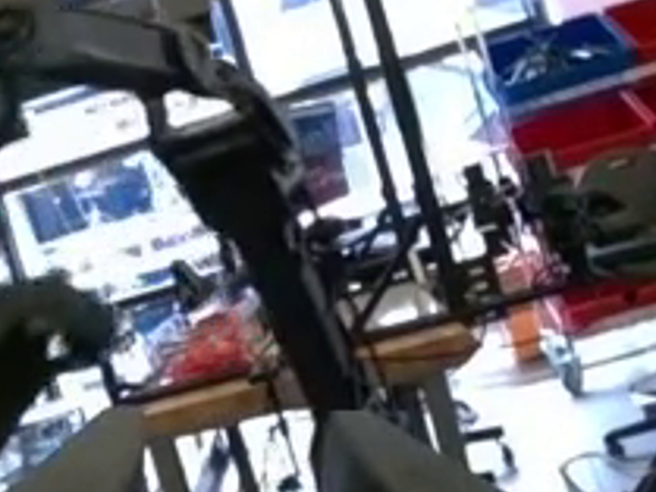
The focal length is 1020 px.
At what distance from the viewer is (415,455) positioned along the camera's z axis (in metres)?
0.093

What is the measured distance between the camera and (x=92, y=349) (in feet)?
1.331

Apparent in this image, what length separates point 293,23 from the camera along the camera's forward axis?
477.9cm

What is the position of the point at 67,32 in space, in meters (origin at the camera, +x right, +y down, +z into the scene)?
(-0.140, -0.114, 0.533)

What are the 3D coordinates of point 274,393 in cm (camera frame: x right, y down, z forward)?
(-11.8, 30.9, 213.1)

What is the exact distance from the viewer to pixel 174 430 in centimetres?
210.8

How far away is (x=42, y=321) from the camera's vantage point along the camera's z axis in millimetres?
387

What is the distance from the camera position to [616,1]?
13.167ft

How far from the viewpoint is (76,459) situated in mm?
86

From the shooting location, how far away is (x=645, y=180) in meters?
2.963

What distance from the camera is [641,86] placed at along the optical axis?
3.823 meters
